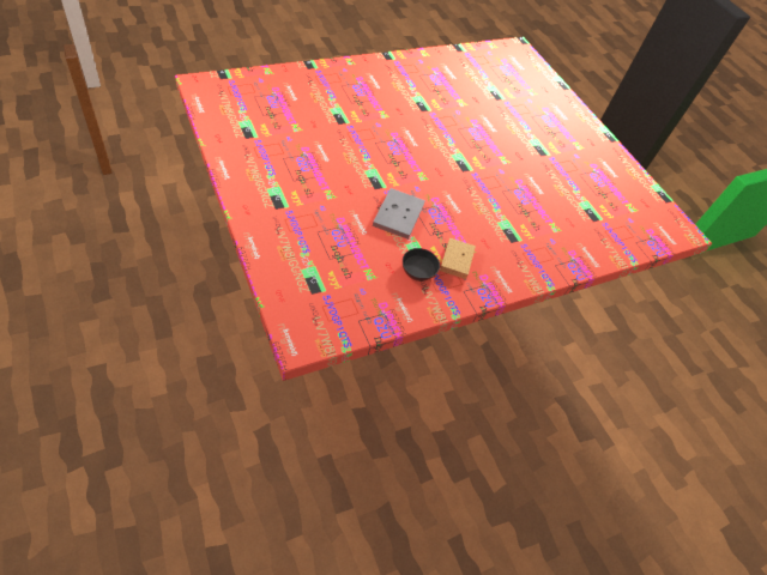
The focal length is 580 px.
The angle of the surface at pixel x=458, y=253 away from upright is 89°.
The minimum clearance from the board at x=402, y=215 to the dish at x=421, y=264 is 3.7 centimetres.
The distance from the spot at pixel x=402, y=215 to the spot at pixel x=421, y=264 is 11.4 centimetres.
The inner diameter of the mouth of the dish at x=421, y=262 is 6.5 centimetres.
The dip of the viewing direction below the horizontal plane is 53°.
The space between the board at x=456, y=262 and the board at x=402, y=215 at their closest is 7.0 centimetres.
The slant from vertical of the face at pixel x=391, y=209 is 88°.
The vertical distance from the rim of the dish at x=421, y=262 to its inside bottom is 1.5 centimetres.
